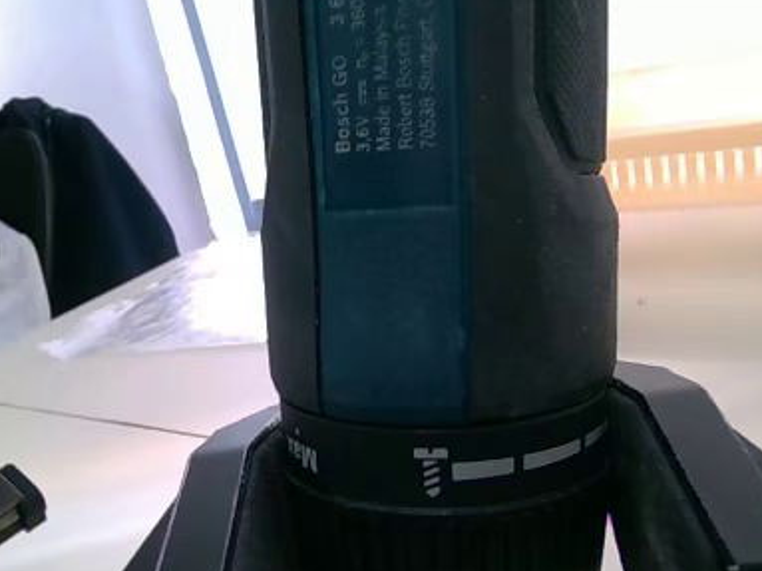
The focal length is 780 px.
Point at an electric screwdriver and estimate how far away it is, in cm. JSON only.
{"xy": [442, 219], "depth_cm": 6.9}
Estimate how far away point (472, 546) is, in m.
0.08
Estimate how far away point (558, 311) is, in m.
0.07
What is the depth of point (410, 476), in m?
0.07
